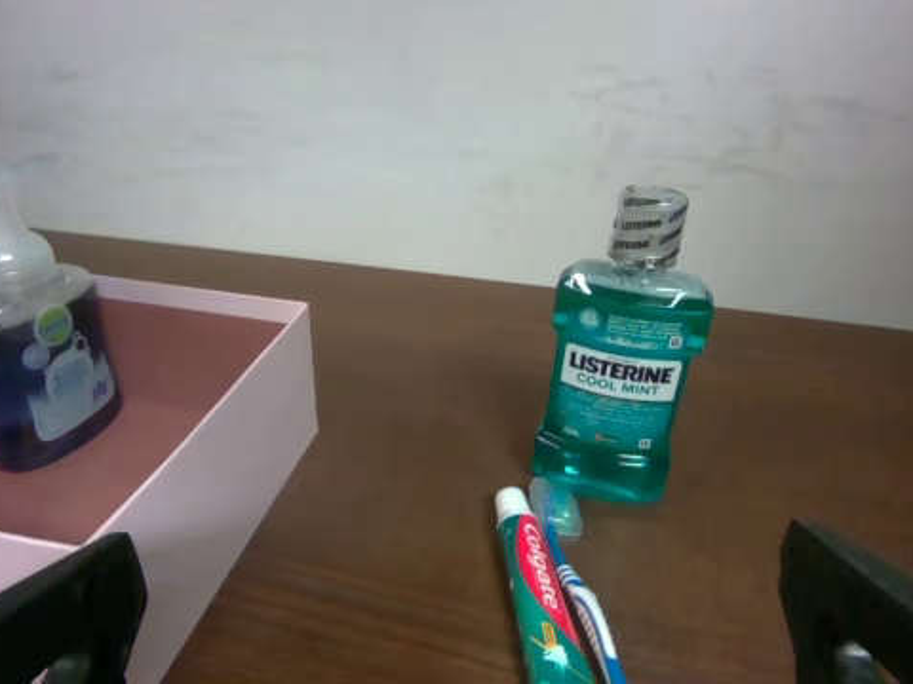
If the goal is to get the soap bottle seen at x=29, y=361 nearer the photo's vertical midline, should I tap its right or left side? left
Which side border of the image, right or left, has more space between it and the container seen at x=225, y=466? right
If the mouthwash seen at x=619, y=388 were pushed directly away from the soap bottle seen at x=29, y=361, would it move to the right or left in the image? right
